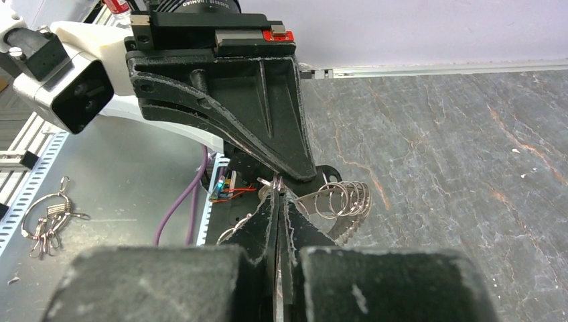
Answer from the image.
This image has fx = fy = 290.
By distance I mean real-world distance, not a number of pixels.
Q: How far would I have to move to get from point 16,144 to point 485,169 in a straight line? Reply in plain English.
A: The distance is about 89.5 cm.
Q: What's the depth of point 485,169 in this frame? Reply in plain English.
A: Looks like 46.1 cm.
Q: How far is point 258,100 from point 35,116? Reply in plain English.
A: Close to 71.6 cm.
